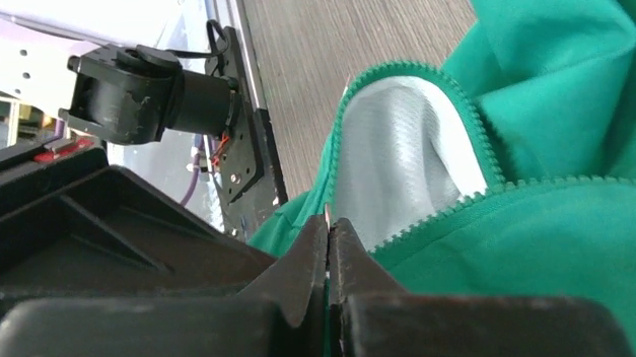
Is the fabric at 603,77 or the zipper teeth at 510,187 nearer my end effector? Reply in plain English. The hand is nearer to either the fabric at 603,77 or the zipper teeth at 510,187, and that one is the zipper teeth.
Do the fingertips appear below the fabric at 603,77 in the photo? Yes.
